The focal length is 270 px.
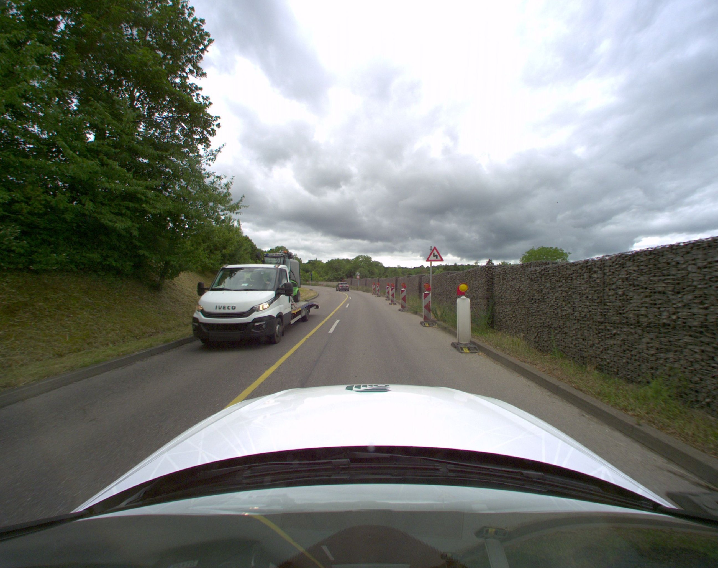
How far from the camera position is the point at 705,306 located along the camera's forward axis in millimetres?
2954

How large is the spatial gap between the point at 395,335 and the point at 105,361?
651 centimetres

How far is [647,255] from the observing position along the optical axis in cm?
358

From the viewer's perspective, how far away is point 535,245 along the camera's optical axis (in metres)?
75.7

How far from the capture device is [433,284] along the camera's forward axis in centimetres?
1454

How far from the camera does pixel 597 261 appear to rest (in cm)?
431

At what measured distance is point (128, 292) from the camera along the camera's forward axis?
28.7 feet

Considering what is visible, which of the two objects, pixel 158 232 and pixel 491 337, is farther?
pixel 158 232

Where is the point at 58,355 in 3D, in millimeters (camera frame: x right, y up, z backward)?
(-6244, -1482, -5495)

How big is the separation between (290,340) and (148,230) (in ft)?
22.2

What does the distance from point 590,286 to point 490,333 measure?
327 centimetres

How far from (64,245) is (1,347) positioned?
3569 mm

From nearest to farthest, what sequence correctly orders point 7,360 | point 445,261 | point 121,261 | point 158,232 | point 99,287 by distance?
1. point 7,360
2. point 99,287
3. point 121,261
4. point 158,232
5. point 445,261

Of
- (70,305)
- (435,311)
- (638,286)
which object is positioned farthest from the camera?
(435,311)

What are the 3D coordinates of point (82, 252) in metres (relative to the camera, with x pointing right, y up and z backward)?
(-8.32, 0.88, -7.95)

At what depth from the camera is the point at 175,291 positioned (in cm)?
1111

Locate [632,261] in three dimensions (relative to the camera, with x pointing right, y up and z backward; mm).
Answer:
(3770, 295, -3769)

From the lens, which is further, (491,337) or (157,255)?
(157,255)

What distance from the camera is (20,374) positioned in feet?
14.1

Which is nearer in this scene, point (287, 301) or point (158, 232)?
point (287, 301)

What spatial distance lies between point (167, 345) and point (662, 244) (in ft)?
30.6

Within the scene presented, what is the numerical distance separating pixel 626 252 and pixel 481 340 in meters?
3.41

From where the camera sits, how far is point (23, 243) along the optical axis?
628 centimetres
